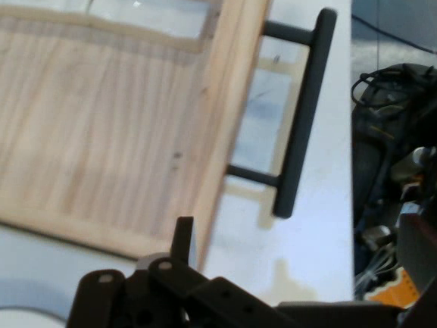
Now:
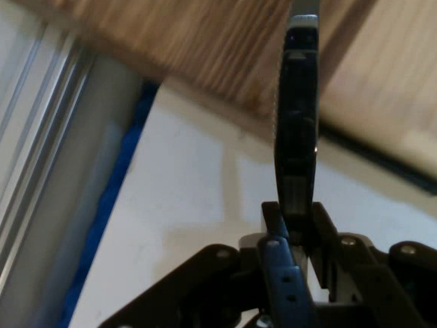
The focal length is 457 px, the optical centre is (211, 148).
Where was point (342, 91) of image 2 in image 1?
out of view
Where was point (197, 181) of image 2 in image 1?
out of view
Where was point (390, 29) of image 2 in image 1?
out of view
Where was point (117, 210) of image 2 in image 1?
out of view
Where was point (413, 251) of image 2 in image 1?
on the gripper
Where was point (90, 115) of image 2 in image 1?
out of view
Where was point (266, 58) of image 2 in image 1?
out of view
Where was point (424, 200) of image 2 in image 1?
out of view
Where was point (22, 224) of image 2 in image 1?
out of view
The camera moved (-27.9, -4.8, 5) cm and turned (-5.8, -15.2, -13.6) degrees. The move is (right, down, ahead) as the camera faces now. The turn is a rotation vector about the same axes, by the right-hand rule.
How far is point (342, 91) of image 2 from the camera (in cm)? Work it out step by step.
Same point in image 1: out of view, so can't triangulate
Depth by eye: about 33.0 cm
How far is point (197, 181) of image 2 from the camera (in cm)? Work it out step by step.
Same point in image 1: out of view, so can't triangulate
Depth by eye: about 46.2 cm
